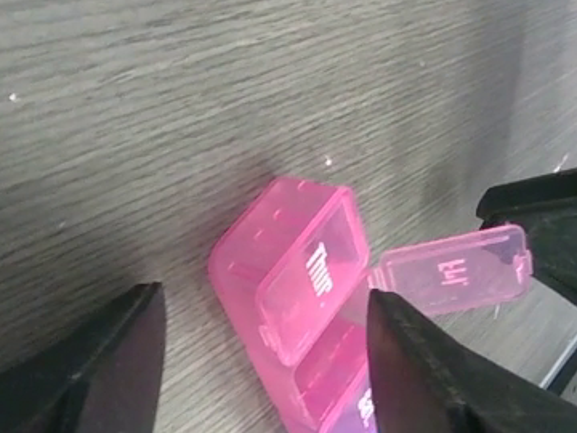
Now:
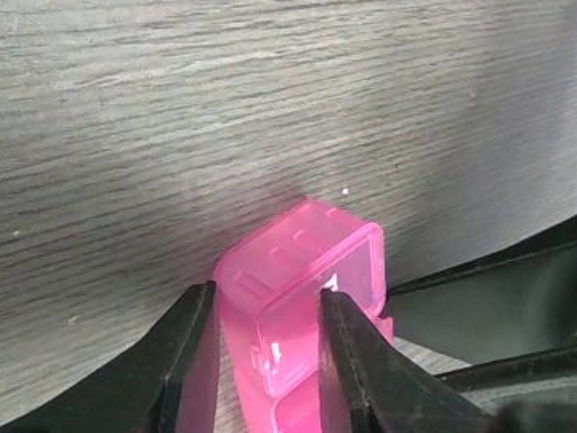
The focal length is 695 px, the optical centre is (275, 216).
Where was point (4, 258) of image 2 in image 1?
[54, 249]
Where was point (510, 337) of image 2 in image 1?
hidden
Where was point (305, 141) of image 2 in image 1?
[289, 119]
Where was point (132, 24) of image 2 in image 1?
[138, 24]
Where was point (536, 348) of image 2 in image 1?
hidden
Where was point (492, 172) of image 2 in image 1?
[447, 134]
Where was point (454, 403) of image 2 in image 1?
on the gripper
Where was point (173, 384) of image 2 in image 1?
on the gripper
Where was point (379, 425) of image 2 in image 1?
on the gripper
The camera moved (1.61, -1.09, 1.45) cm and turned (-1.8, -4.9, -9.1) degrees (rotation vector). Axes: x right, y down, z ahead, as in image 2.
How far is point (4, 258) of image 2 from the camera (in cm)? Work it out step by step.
In image 1: (54, 249)
Lens distortion: small
With the camera's turn undone = (54, 249) rotated by (1.8, 4.9, 9.1) degrees = (117, 197)
Shift in x = 117 - 4 = 113 px
Pixels from centre = 117 - 275 = -158 px
Depth = (focal length * move right - pixels from centre * move ahead) / shift = (695 * 1.61 - (-158) * 1.45) / 113 = (1118.95 - (-229.1)) / 113 = 1348.05 / 113 = 11.9 cm
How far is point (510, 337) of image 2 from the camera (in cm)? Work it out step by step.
In image 1: hidden, so can't triangulate
Estimated depth ~ 21.3 cm
